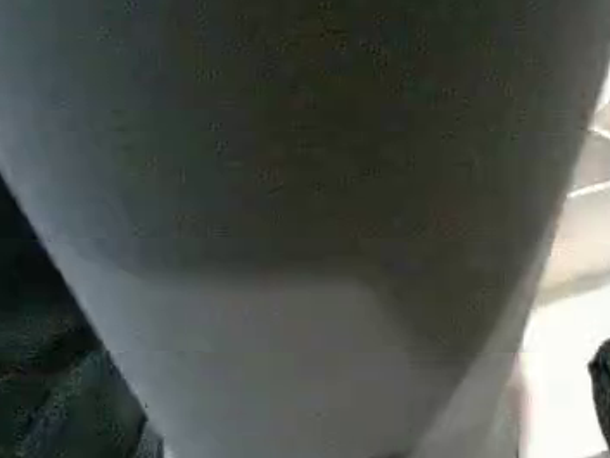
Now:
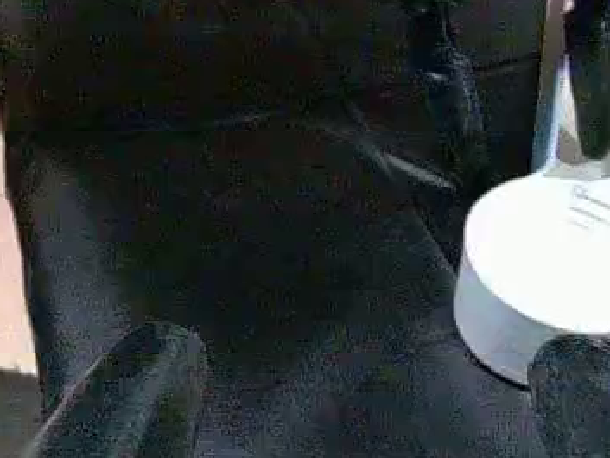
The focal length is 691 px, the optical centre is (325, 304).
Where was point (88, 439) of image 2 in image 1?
on the gripper
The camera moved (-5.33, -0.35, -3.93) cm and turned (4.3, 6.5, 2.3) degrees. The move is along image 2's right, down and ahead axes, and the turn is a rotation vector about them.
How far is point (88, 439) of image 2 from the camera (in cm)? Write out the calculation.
Match in image 1: it moves with the camera, so can't triangulate
Depth by eye ~ 6.9 cm
